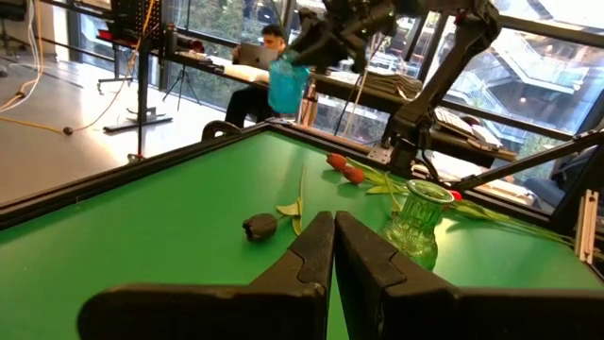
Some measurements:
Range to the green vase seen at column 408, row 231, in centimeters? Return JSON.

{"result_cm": 34.1}

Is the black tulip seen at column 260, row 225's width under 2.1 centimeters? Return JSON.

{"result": false}

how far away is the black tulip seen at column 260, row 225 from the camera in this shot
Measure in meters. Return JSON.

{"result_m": 0.391}

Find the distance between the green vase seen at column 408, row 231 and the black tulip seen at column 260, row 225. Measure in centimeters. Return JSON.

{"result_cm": 17.9}

